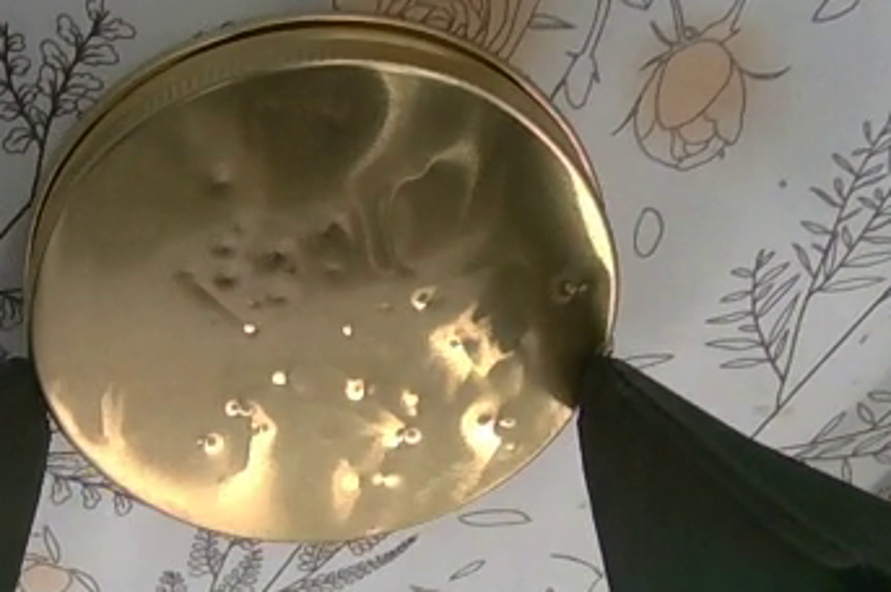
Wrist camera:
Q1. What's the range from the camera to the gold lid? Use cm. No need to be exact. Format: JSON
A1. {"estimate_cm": 13}

